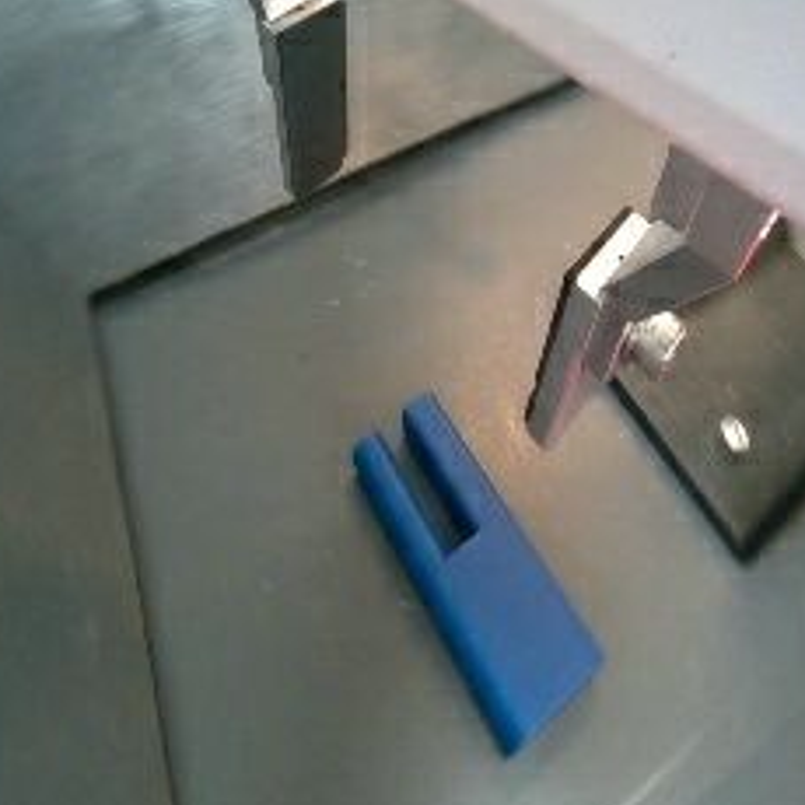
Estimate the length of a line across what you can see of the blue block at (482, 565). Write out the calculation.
Real span ≈ 3.9 cm
Edge pixels: (426, 596), (527, 542)
Span in pixels = sqrt((527 - 426)^2 + (596 - 542)^2) = 115 px
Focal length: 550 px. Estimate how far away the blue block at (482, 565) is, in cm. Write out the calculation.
Distance from the camera = focal length * real span / span in pixels = 550 * 3.9 / 115 = 18.7 cm
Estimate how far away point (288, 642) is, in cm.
19.8
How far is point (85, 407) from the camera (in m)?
0.229
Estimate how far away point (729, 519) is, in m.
0.207
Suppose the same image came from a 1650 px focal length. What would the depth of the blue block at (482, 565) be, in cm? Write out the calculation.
Distance from the camera = focal length * real span / span in pixels = 1650 * 3.9 / 115 = 56.0 cm
